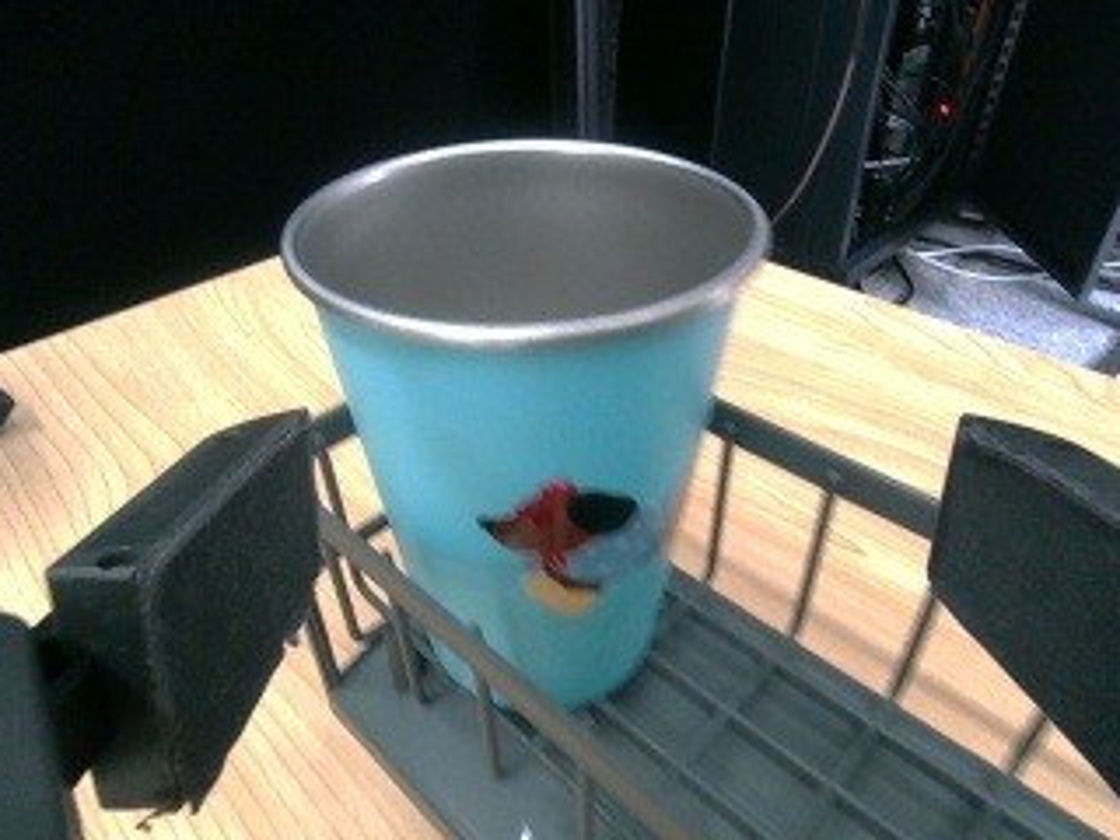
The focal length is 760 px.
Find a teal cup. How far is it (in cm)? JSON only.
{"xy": [519, 271], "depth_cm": 18.2}
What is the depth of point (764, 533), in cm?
29.5
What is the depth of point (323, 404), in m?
0.370
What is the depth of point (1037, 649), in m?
0.076
